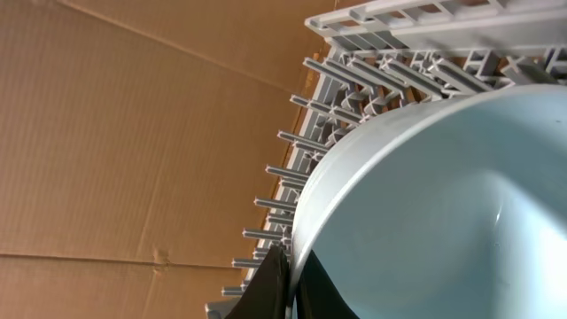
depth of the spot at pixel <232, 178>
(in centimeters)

I'd say 55.6 cm.

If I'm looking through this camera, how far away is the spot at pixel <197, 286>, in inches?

The depth is 22.9 in.

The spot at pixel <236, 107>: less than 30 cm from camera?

Nope.

